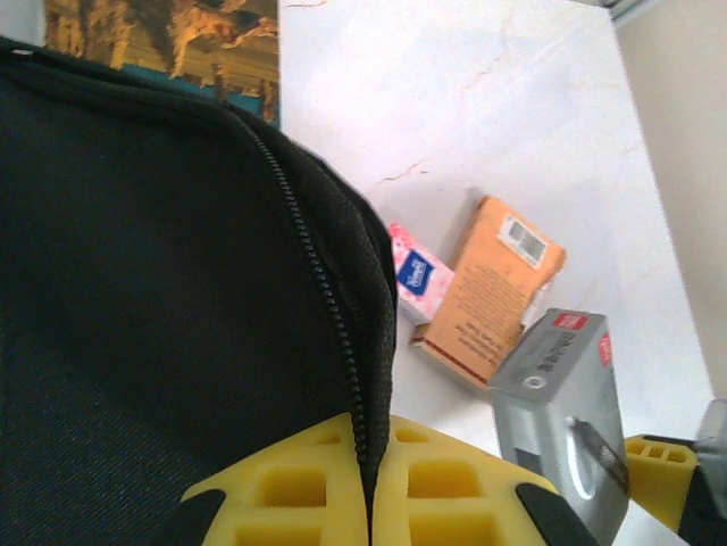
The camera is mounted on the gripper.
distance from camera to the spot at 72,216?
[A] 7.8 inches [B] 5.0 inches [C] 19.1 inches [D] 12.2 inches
[A]
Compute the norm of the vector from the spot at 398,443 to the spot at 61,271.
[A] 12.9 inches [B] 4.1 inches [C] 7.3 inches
[C]
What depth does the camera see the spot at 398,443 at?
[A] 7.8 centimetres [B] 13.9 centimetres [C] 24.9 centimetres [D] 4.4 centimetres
[A]
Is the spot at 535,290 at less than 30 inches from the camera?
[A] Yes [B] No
[A]
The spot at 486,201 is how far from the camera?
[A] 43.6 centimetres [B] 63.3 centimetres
[A]
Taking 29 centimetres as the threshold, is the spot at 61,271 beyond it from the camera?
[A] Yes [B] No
[B]
